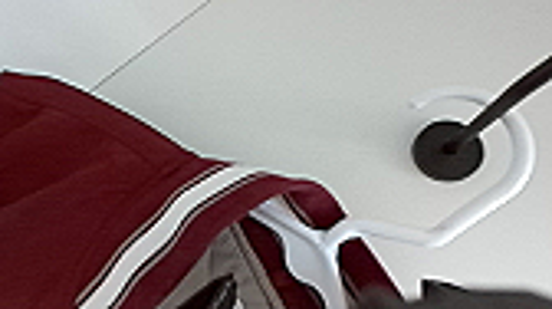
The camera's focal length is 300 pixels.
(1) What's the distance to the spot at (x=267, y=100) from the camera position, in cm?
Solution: 25.1 centimeters.
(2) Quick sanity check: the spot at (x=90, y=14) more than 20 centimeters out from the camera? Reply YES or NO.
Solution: YES.
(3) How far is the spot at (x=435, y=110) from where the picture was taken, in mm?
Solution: 226 millimeters.
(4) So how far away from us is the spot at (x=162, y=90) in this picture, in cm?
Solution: 27.2 centimeters.
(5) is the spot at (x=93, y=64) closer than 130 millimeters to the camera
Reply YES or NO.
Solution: NO.
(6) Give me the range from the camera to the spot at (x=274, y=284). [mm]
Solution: 159 millimeters.
